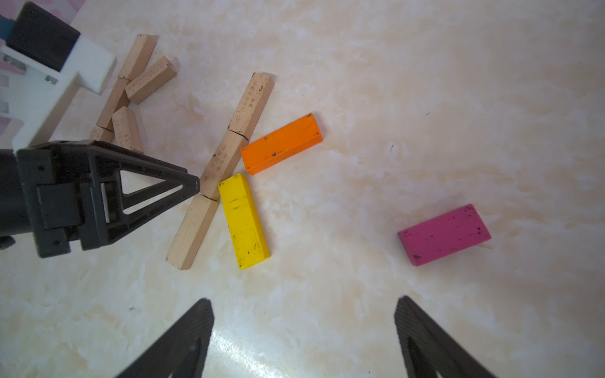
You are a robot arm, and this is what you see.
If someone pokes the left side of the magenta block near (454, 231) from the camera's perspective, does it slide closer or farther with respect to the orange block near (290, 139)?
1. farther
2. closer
1
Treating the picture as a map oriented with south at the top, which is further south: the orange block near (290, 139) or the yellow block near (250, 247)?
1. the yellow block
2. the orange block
2
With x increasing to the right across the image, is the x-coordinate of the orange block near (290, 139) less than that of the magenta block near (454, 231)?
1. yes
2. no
1
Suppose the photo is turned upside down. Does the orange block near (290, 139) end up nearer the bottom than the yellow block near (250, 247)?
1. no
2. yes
2
